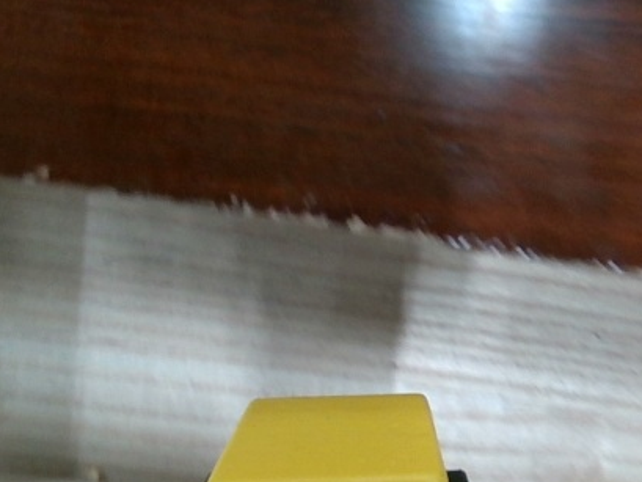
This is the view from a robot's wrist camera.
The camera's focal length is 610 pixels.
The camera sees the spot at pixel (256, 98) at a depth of 15 cm.
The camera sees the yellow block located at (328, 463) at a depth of 14 cm.
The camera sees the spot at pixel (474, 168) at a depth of 15 cm.
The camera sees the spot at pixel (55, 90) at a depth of 15 cm.
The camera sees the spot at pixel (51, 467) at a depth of 25 cm.
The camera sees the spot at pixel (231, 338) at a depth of 24 cm.
